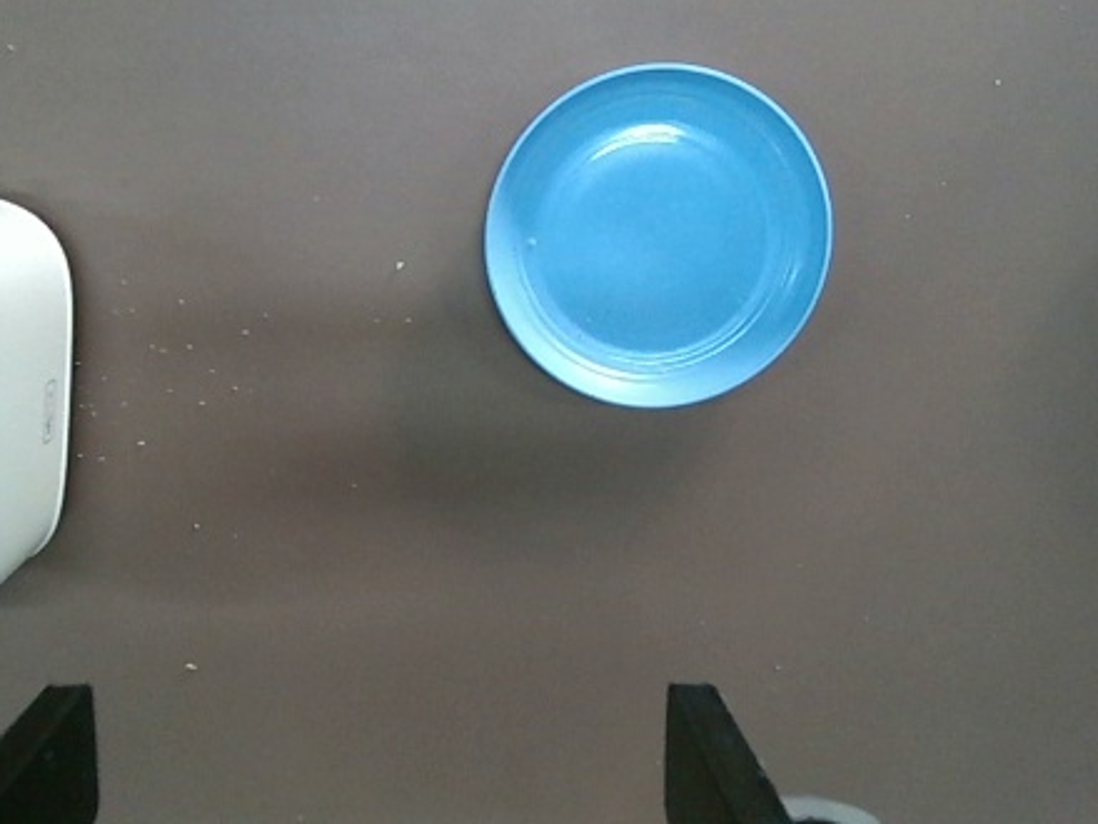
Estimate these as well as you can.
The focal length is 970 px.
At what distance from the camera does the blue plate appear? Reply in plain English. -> The blue plate sits about 56.8 cm away.
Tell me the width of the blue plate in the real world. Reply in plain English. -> I'd put it at 19.6 cm.
